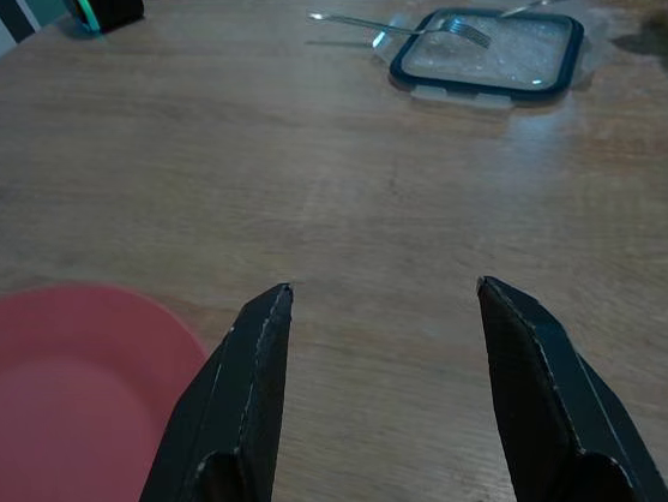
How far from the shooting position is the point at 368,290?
25.9 cm

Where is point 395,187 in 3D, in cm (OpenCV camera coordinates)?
(3.9, -4.1, 31.1)

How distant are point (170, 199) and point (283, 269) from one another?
0.113 meters

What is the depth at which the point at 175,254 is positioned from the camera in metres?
0.300

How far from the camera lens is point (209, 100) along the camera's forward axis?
41.7 cm

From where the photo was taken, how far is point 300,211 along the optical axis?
30.9cm

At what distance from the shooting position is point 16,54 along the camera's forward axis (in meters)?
0.534

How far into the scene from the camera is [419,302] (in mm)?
249

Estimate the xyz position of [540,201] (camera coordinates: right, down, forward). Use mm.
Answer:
(124, -30, 286)

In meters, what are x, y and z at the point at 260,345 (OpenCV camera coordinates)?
(-0.012, 0.016, 0.083)

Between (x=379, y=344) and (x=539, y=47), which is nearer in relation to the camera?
(x=379, y=344)

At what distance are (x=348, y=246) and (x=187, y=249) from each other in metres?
0.101

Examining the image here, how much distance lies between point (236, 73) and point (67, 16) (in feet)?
0.986

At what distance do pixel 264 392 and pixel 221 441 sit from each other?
1.3cm

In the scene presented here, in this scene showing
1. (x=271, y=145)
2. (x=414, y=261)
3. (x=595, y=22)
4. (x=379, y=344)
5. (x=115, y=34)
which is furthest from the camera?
(x=115, y=34)

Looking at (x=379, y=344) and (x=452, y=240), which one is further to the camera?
(x=452, y=240)

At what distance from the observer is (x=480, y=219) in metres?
0.282

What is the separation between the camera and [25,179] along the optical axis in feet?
1.236

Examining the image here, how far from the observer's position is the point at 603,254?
0.253 m

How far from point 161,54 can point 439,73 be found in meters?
0.287

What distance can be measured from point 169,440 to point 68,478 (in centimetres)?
18.8

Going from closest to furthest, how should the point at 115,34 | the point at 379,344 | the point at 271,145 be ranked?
the point at 379,344 < the point at 271,145 < the point at 115,34
